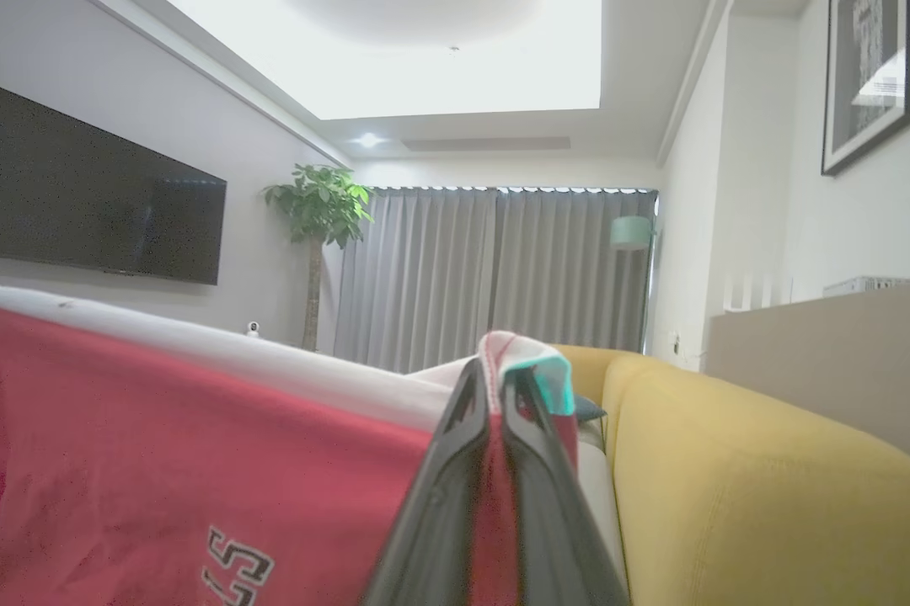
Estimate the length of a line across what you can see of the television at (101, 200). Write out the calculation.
Real span ≈ 72.0 cm
Endpoints: (92, 269), (111, 133)
Span in the image = √((111 − 92)² + (269 − 133)²) = 137 px
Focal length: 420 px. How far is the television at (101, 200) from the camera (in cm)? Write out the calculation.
Distance from the camera = focal length × real span ÷ span in the image = 420 × 72.0 ÷ 137 = 220.7 cm
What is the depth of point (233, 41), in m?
2.587
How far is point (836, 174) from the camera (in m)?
1.292
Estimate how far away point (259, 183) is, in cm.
316.0
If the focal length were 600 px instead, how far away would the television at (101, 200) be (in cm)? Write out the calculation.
Distance from the camera = focal length × real span ÷ span in the image = 600 × 72.0 ÷ 137 = 315.3 cm
